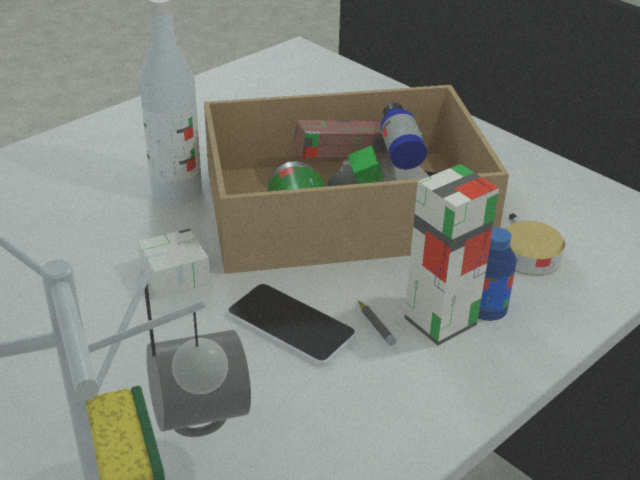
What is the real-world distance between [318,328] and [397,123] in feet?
1.108

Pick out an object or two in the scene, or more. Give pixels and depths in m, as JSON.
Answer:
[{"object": "bottle", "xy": [169, 114], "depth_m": 1.254}]

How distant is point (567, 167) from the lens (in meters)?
1.449

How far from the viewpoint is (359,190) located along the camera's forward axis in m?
1.175

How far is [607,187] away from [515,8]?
0.378 meters

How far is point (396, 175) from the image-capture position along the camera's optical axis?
1.369m

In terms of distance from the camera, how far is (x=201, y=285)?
1.194 meters

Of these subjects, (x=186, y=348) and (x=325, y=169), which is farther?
(x=325, y=169)

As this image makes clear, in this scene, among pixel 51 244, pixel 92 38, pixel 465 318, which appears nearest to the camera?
pixel 465 318

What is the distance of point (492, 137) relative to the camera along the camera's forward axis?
1.521 metres

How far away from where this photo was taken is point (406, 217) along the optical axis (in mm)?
1215

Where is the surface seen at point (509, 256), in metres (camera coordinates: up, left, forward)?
(-0.020, -0.229, 1.105)

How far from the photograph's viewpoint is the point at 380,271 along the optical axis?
4.021 feet

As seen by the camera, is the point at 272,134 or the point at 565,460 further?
the point at 565,460

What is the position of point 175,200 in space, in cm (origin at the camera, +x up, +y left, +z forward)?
(5.8, 21.2, 133.9)

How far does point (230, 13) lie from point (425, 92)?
2.932 m

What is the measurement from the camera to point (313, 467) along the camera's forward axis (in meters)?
0.957

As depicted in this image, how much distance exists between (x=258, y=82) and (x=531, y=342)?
2.555ft
